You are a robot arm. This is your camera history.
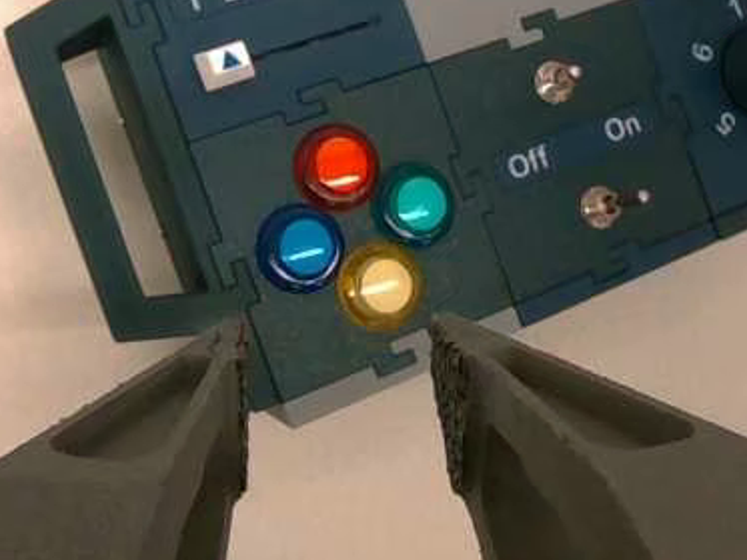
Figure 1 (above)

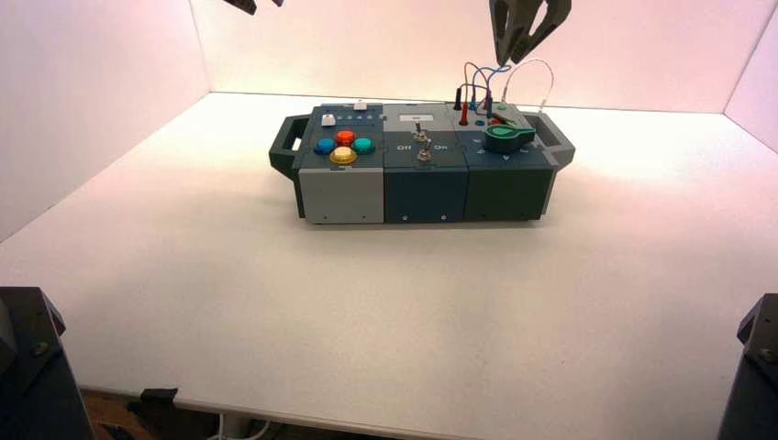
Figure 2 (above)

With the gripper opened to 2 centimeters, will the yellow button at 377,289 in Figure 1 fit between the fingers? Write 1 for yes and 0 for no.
0
